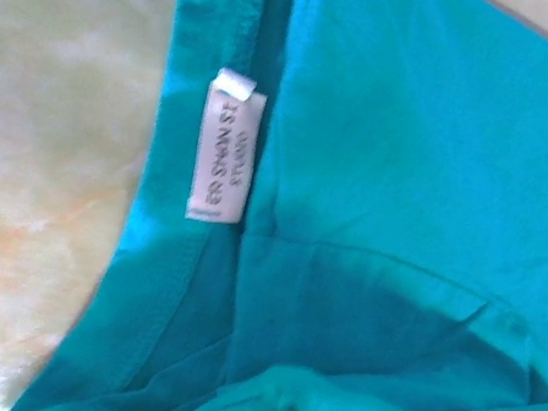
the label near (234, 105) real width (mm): 17
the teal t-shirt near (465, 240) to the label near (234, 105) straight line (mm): 107
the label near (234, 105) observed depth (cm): 14.1
